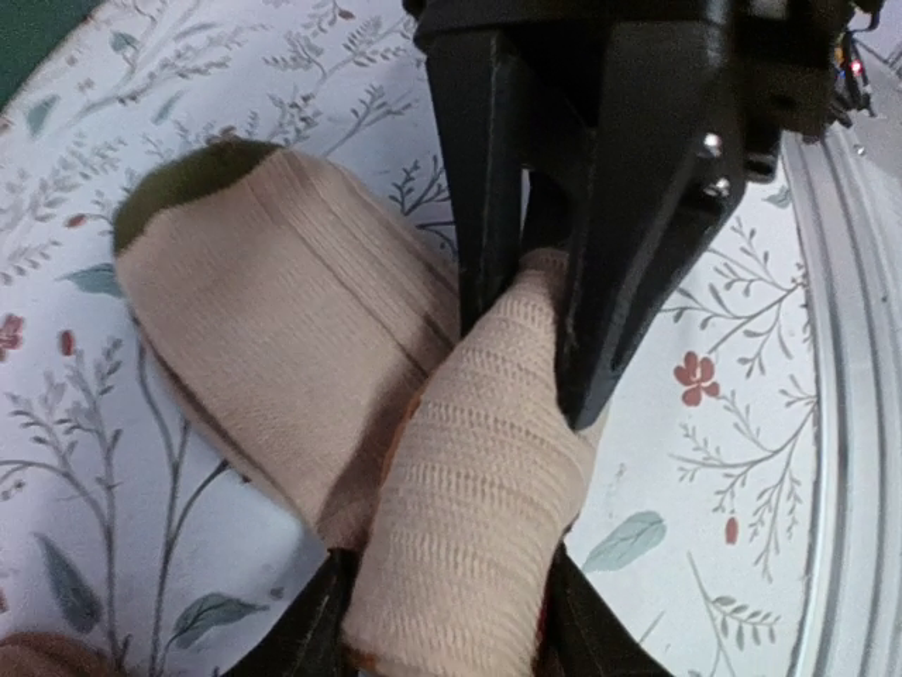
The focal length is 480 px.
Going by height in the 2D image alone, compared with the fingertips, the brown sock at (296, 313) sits higher.
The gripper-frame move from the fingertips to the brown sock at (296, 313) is 2 inches left, 2 inches up and 2 inches forward.
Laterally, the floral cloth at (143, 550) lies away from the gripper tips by 3 inches left.
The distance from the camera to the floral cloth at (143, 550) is 4 inches.
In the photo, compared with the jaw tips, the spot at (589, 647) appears lower.
